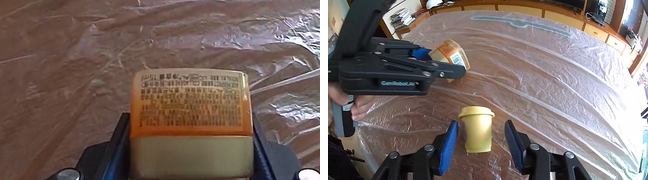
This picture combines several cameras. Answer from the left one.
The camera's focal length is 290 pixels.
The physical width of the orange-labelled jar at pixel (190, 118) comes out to 3.9cm.
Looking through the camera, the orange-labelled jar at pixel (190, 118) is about 8.8cm away.
